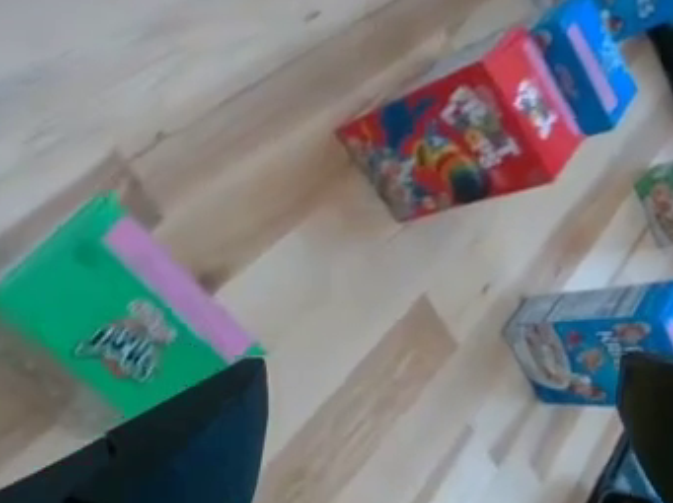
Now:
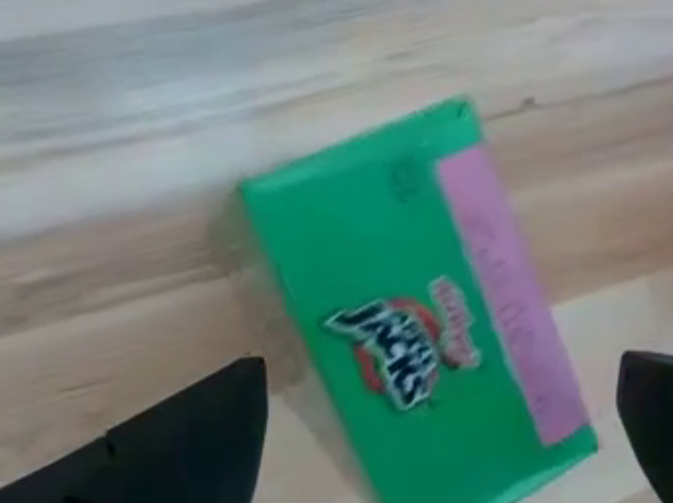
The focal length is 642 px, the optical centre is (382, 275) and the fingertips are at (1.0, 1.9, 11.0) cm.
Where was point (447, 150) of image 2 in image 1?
[105, 228]
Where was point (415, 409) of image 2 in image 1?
[149, 378]
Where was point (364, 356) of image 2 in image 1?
[108, 360]
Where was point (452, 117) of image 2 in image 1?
[102, 206]
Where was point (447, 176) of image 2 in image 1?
[111, 243]
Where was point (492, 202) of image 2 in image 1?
[145, 246]
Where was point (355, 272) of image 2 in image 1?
[81, 316]
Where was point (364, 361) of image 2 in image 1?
[110, 364]
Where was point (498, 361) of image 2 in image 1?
[186, 331]
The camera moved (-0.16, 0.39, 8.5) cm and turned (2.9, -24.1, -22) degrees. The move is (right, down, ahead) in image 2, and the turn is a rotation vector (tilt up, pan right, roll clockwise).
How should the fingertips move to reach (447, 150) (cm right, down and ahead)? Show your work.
In image 1: (105, 228)
Lens distortion: small
Corrected for the turn = (105, 228) rotated by (-2.9, 24.1, 22) degrees = (413, 220)
Shift in y = 220 − 150 = 70 px
Pixels from centre = 220 − 275 = -55 px
Depth = (focal length × move down − pixels from centre × move ahead) / shift = (642 × 0.39 − (-55) × 8.5) / 70 = (250.38 − (-467.5)) / 70 = 717.88 / 70 = 10.3 cm
Right of the camera = (x − centre x) × depth / focal length = (447 − 382) × 10.3 / 642 = 1.0 cm
Down from the camera = (y − centre y) × depth / focal length = (150 − 275) × 10.3 / 642 = -2.0 cm
Offset = (right, down, depth) − fingertips = (1.0, -2.0, 10.3) − (1.0, 1.9, 11.0) = (0.0, -3.9, -0.7) cm
Would closing now pinch that exact spot? no
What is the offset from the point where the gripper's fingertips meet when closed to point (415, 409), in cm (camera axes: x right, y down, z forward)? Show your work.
In image 1: (149, 378)
Lens distortion: small
Corrected for the turn = (149, 378) rotated by (-2.9, 24.1, 22) degrees = (396, 364)
Shift in y = 364 − 409 = -45 px
Pixels from centre = 364 − 275 = 89 px
Depth = (focal length × move down − pixels from centre × move ahead) / shift = (642 × 0.39 − 89 × 8.5) / (-45) = (250.38 − 756.5) / (-45) = -506.12 / (-45) = 11.2 cm
Right of the camera = (x − centre x) × depth / focal length = (415 − 382) × 11.2 / 642 = 0.6 cm
Down from the camera = (y − centre y) × depth / focal length = (409 − 275) × 11.2 / 642 = 2.3 cm
Offset = (right, down, depth) − fingertips = (0.6, 2.3, 11.2) − (1.0, 1.9, 11.0) = (-0.4, 0.4, 0.2) cm
Would closing now pinch that exact spot? yes
